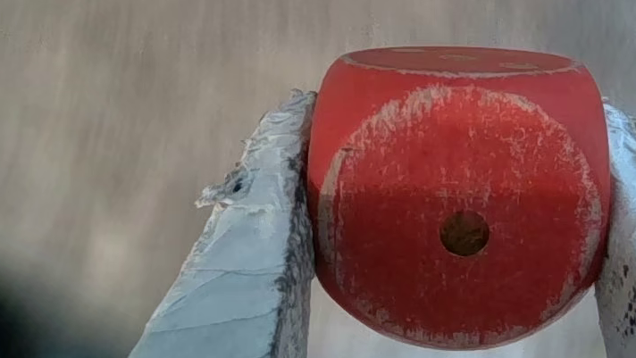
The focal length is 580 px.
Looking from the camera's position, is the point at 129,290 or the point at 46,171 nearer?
the point at 46,171

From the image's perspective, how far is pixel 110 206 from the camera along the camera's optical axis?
0.375 m

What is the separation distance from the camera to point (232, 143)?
0.317 m

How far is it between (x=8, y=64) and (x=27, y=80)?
0.45 inches

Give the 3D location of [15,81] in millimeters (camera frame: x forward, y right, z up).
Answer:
(326, -158, 52)

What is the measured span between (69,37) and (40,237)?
0.171 metres

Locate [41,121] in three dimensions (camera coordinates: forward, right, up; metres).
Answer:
(0.341, -0.151, 0.032)

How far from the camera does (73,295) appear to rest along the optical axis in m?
0.454

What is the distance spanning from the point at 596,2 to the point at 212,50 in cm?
17.4

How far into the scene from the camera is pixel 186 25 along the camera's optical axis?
0.275m

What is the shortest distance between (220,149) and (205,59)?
0.056m

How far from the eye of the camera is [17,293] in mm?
467

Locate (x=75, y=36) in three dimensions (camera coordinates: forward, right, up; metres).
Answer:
(0.296, -0.117, 0.070)

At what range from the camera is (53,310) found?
0.474 metres

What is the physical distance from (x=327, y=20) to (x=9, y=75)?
179 mm

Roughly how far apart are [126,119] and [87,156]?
0.044 meters

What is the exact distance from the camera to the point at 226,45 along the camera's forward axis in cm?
27.6

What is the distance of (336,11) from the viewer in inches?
9.86

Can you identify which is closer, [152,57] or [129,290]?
[152,57]

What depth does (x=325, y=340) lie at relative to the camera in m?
0.412

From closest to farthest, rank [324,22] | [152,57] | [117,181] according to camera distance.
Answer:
1. [324,22]
2. [152,57]
3. [117,181]

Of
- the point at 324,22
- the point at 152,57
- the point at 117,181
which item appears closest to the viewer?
the point at 324,22
